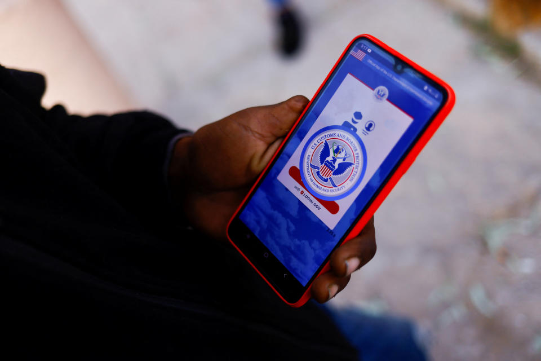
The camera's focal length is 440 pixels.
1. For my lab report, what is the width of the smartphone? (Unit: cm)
approximately 7.5 centimeters
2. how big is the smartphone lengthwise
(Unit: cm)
approximately 17.0 centimeters
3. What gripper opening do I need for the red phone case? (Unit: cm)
approximately 6.8 centimeters
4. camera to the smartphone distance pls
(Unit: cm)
approximately 28.4 centimeters
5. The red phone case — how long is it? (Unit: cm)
approximately 15.7 centimeters
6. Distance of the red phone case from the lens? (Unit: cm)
approximately 26.5 centimeters
